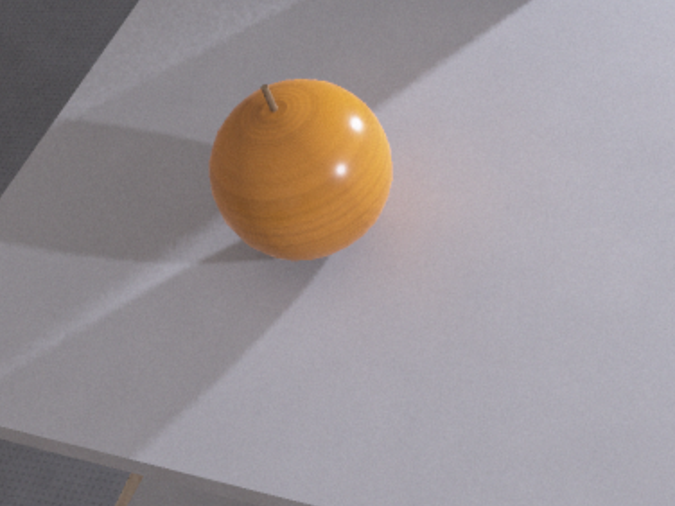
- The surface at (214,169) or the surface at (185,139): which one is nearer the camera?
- That's the surface at (214,169).
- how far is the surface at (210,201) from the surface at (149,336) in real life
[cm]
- 6.3 cm
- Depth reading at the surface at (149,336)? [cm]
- 52.3 cm, roughly.
